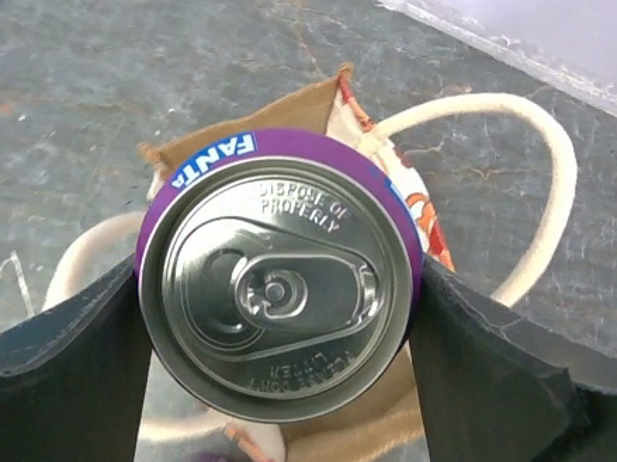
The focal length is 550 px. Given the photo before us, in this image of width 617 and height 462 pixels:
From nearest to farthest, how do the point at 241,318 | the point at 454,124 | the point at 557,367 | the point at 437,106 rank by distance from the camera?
the point at 557,367
the point at 241,318
the point at 437,106
the point at 454,124

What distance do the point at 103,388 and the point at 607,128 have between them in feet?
1.698

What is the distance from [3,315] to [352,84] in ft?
1.167

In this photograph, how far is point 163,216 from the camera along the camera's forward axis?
4.30 inches

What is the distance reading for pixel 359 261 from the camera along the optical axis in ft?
0.363

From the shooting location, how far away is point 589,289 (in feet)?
1.528

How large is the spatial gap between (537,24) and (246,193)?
0.450 metres

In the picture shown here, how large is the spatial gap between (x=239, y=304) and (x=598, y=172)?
46.9 centimetres

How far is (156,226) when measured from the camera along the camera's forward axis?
0.109 meters

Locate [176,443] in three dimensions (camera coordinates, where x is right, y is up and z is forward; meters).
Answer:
(-0.102, -0.163, 0.425)

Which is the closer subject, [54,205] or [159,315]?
[159,315]

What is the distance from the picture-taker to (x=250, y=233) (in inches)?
4.33

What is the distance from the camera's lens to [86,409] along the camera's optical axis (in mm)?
91

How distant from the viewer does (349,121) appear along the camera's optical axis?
0.328 m

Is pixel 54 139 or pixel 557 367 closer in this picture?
pixel 557 367

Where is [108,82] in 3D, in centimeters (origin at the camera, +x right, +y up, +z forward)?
(-18.1, 13.5, 48.5)

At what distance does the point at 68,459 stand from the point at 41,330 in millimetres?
21

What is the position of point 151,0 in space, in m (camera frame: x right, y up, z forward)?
(-0.149, 0.218, 0.504)

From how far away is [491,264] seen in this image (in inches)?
18.36

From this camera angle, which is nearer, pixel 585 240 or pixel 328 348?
pixel 328 348

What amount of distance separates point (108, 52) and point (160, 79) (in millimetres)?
57

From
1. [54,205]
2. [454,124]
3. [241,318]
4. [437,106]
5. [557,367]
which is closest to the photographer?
[557,367]

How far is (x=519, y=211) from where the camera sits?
0.477m
